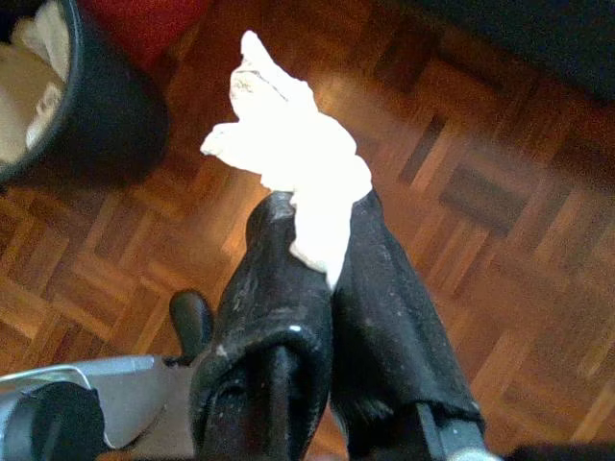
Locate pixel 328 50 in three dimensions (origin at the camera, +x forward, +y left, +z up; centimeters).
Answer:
(64.4, -3.5, 29.8)

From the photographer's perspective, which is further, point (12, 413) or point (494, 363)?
point (494, 363)

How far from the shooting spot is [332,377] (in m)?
0.062

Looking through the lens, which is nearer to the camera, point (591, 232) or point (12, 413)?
point (12, 413)

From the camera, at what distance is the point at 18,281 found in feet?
2.267

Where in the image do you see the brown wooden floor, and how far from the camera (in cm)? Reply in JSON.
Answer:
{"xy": [501, 192], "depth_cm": 63.9}

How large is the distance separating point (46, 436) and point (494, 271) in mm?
633

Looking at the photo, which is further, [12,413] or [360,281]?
[12,413]

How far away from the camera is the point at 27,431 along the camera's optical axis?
0.837 feet

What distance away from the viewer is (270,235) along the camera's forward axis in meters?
0.065

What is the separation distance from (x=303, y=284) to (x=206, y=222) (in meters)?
0.627

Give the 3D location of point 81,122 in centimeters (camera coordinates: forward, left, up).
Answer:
(41.5, 24.6, 11.4)

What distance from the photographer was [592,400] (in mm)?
649

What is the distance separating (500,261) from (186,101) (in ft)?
1.975

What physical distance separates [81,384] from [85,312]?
1.398 ft

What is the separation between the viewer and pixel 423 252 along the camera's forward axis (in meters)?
0.654

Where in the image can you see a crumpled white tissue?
(288,153)

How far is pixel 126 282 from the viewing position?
67.5 cm

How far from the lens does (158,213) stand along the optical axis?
2.194 ft
